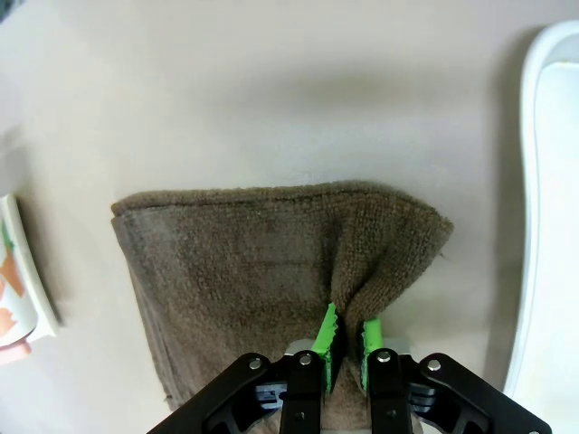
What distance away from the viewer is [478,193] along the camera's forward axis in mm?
128

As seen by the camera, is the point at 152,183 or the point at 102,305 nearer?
the point at 152,183

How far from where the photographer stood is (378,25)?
11.7 centimetres

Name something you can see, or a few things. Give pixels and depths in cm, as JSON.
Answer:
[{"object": "brown cloth", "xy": [254, 262], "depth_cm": 15.2}]

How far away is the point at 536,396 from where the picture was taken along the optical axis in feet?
0.49

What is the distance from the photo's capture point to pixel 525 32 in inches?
4.04

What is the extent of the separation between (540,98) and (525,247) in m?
0.07

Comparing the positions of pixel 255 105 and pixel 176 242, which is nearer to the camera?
pixel 255 105

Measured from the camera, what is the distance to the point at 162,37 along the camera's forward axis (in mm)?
133

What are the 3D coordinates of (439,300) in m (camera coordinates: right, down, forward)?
(0.074, 0.035, 0.144)

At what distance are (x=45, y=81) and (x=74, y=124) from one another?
0.04 meters

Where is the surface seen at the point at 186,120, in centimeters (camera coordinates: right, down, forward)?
(-4.5, -4.9, 14.3)

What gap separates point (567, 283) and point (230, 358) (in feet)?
0.62

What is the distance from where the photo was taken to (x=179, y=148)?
0.481 ft

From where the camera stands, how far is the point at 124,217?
0.523ft

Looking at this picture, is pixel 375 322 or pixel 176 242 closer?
pixel 375 322

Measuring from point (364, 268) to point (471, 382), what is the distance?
2.70 inches

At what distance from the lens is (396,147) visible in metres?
0.13
